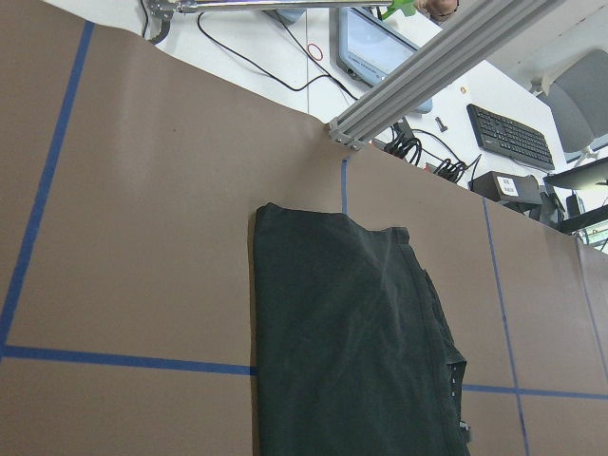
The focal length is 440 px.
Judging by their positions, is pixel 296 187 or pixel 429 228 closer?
pixel 296 187

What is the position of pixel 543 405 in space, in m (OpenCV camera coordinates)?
(0.453, 0.331, 0.833)

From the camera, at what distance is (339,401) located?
0.556m

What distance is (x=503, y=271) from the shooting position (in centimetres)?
91.0

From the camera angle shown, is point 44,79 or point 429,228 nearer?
point 44,79

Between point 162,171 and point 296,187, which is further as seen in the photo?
point 296,187

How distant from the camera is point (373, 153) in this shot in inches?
30.77

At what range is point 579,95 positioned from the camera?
2.342 metres

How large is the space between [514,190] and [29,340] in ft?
3.671

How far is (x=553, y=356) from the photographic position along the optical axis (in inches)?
35.87

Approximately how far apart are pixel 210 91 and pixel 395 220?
364 millimetres

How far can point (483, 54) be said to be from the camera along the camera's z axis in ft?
1.827

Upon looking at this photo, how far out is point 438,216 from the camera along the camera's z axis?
0.837 metres

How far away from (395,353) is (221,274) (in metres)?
0.290

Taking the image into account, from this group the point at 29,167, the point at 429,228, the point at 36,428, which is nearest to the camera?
the point at 36,428

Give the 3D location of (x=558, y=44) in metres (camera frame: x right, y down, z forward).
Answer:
(1.264, -0.930, 2.192)

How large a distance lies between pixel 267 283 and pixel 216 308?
0.074 meters

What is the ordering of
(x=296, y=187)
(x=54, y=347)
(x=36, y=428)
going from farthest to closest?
(x=296, y=187), (x=54, y=347), (x=36, y=428)

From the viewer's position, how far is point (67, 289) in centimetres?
42.2

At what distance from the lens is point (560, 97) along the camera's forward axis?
234.4cm

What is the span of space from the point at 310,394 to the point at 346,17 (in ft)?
2.823

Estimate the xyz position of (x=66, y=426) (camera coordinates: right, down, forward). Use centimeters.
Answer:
(-20.8, 17.0, 38.3)

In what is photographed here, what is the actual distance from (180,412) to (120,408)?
2.35 inches
